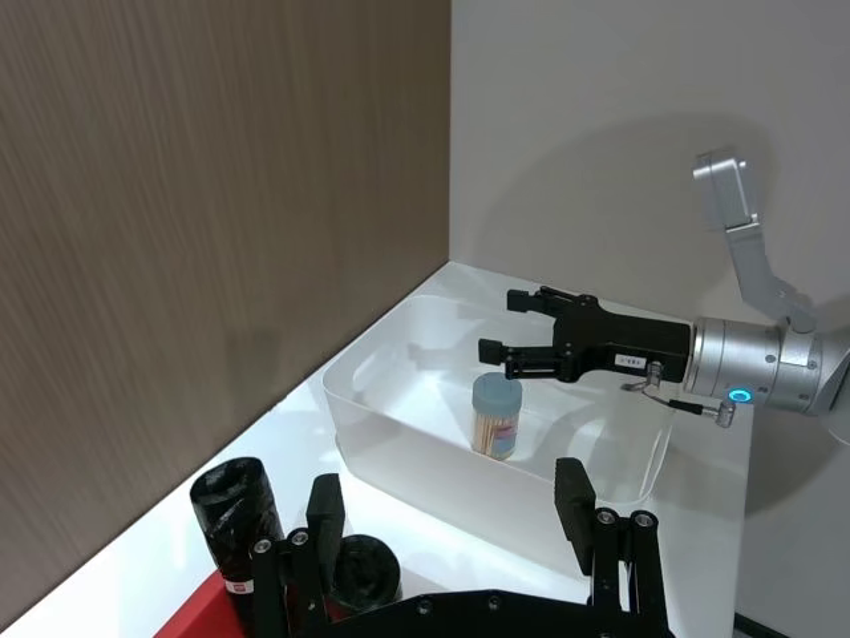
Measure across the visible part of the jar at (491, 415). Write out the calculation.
Physical size ≈ 4.3 cm
Edge pixels: (474, 414), (518, 418)
Size in pixels = sqrt((518 - 474)^2 + (418 - 414)^2) = 44 px
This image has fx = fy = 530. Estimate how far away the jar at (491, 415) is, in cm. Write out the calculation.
Distance from the camera = focal length * physical size / size in pixels = 530 * 4.3 / 44 = 51.8 cm
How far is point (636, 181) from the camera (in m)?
0.723
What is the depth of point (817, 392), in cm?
34.7
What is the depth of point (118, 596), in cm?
44.2
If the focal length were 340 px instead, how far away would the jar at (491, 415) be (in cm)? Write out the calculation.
Distance from the camera = focal length * physical size / size in pixels = 340 * 4.3 / 44 = 33.2 cm
